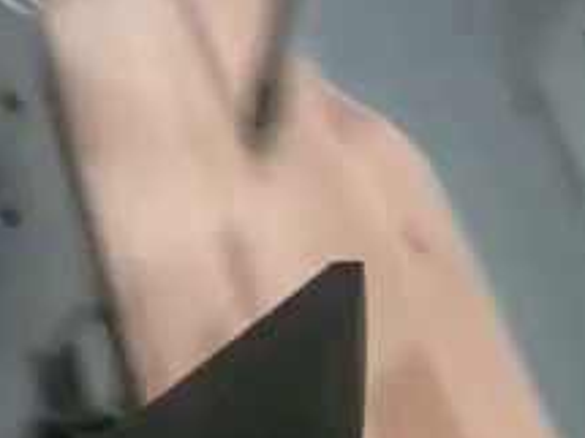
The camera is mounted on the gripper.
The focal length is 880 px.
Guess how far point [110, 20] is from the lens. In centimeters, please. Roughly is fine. 49
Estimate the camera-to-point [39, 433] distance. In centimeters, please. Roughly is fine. 41
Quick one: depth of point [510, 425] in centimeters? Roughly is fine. 25
